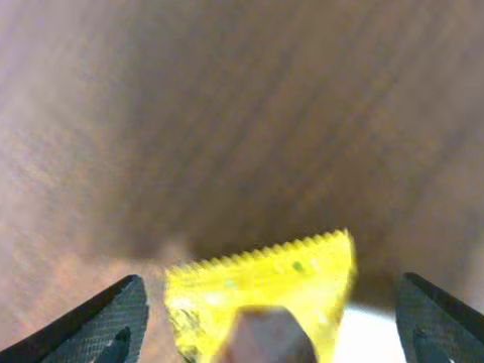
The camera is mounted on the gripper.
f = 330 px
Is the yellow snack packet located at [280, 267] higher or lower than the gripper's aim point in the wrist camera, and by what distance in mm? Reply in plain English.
Relative to where the jaws point in the wrist view, the yellow snack packet located at [280, 267] is 10 mm up.
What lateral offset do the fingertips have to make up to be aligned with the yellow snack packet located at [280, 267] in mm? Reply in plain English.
Compared with the fingertips, the yellow snack packet located at [280, 267] sits off to the side by 4 mm right.
